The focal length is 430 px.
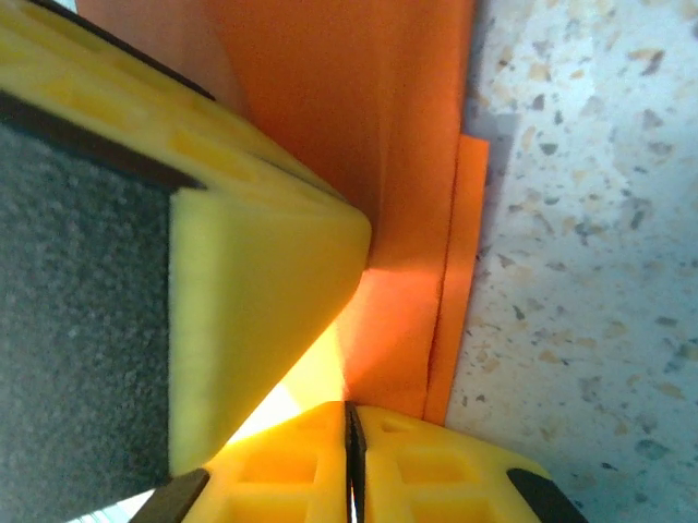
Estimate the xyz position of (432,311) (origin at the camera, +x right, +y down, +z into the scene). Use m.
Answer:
(0.013, 0.007, 0.070)

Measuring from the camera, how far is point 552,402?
0.214 ft

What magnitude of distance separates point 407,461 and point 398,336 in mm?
21

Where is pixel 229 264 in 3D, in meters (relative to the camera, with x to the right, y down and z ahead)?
(-0.011, 0.000, 0.038)

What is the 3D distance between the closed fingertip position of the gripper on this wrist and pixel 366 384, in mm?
14

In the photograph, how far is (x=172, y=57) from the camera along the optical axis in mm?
87

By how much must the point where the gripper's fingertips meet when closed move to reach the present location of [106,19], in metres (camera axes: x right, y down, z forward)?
(-0.055, -0.089, 0.000)

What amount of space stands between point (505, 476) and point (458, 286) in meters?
0.03

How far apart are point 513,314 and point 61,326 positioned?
5.7cm

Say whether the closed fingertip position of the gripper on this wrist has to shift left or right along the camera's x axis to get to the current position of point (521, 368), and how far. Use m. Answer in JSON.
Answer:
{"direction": "right", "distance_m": 0.025}

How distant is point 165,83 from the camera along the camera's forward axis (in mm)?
62

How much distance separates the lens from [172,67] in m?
0.09

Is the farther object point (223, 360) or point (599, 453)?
point (599, 453)

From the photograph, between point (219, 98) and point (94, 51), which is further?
point (219, 98)

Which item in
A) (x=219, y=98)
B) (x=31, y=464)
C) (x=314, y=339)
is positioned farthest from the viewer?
(x=219, y=98)

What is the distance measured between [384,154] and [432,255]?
0.02 metres

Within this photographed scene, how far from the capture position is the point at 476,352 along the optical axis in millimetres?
70

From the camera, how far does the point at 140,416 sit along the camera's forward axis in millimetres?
41

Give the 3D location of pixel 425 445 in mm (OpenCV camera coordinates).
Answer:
(12, 29, 70)

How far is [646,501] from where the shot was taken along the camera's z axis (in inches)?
2.42

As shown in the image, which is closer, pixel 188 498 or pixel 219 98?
pixel 188 498

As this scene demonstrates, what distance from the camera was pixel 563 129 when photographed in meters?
0.05

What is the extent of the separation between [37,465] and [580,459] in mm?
71

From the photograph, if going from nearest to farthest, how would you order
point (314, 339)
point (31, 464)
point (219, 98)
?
point (31, 464) → point (314, 339) → point (219, 98)

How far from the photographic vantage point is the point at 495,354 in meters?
0.07

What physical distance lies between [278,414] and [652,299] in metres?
0.09
